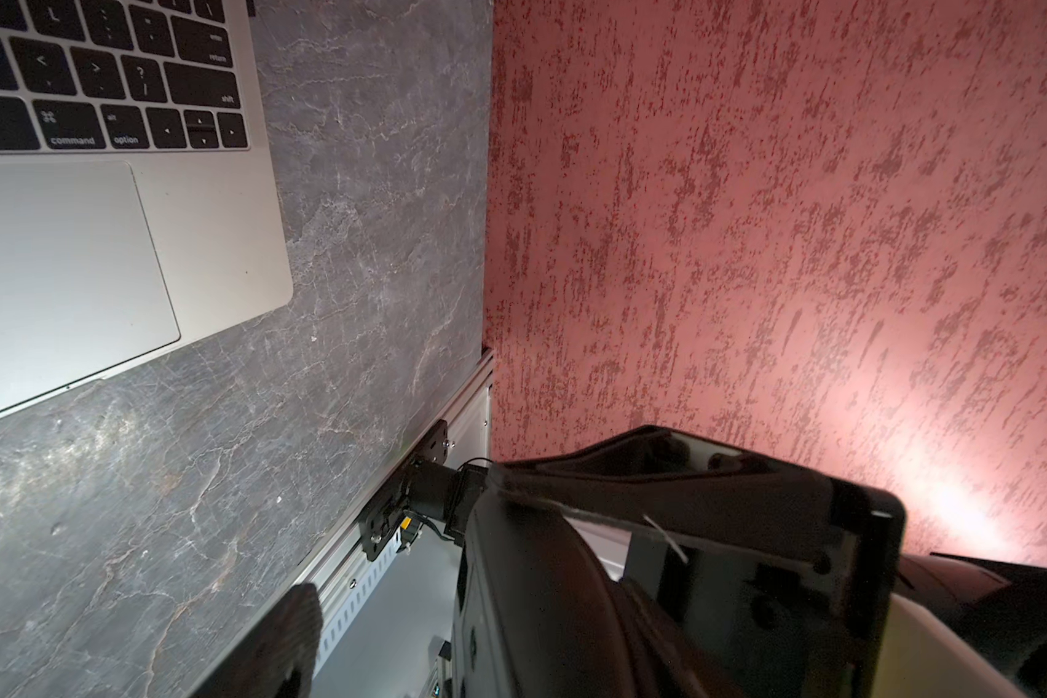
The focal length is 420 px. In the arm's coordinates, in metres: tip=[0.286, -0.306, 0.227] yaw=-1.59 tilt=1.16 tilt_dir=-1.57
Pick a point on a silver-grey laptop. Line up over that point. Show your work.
Silver-grey laptop: pixel (80, 226)
Where the gripper would land: (0, 406)
Gap right in the image ≈ 0.048 m
Gap up in the image ≈ 0.060 m
Image right, in the arm's axes = (cos(yaw), sin(yaw)) = (cos(-1.59), sin(-1.59)) = (-0.019, -1.000)
Image up, in the arm's axes = (-sin(yaw), cos(yaw)) = (1.000, -0.019)
Move = gap right × image right + gap up × image up = 0.048 × (-0.019, -1.000) + 0.060 × (1.000, -0.019) = (0.059, -0.049) m
New position = tip + move = (0.286, -0.306) + (0.059, -0.049) = (0.345, -0.355) m
Distance to move = √(0.059² + (-0.049)²) = 0.077 m
Lined up before the move (within 0.02 m)? 0.077 ≥ 0.02, so no
